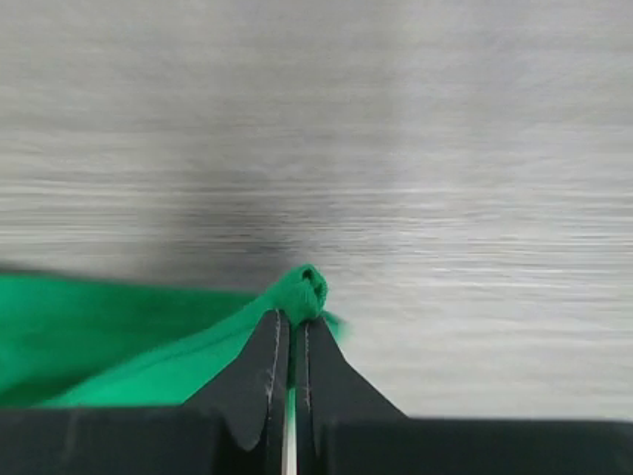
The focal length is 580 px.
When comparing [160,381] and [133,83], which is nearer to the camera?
[133,83]

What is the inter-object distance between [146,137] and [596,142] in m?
0.200

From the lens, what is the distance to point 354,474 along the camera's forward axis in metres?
0.034

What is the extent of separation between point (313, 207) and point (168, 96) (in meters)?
0.079

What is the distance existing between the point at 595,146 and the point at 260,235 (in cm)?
15.6

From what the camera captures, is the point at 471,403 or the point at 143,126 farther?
the point at 471,403

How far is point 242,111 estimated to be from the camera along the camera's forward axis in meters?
0.252

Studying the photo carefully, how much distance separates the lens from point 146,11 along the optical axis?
24.1cm

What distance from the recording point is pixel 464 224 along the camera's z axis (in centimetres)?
26.8

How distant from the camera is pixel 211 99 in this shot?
0.820 ft

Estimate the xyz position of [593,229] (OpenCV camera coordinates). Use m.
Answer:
(0.129, -0.004, 0.271)

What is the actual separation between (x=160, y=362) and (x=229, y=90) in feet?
0.421

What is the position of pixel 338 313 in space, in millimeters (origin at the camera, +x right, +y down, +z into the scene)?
(10, 36, 275)

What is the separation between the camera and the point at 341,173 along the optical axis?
0.260m

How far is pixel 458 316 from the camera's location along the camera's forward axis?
27.8cm

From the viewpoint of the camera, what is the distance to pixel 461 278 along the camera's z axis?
0.274 metres

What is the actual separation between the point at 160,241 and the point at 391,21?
0.458ft

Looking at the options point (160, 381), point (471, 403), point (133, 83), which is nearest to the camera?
point (133, 83)

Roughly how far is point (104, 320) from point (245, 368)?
18.7cm

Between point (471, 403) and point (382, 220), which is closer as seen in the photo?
point (382, 220)

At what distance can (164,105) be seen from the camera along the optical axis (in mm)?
249

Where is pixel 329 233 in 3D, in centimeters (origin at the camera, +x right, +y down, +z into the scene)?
(0.6, -0.2, 26.6)

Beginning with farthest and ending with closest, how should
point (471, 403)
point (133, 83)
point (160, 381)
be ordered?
point (471, 403)
point (160, 381)
point (133, 83)
